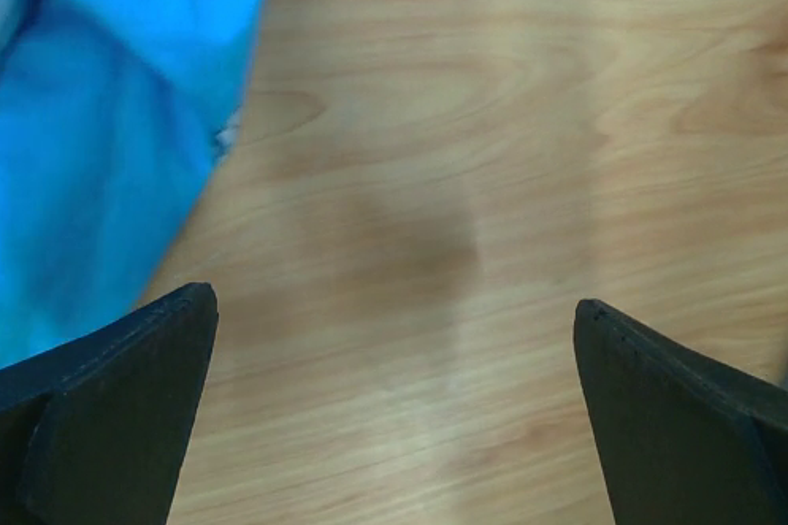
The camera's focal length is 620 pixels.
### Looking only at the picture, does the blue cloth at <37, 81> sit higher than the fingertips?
Yes.

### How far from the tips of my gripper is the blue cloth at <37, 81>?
95 mm.

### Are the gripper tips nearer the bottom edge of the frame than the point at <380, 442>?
No.

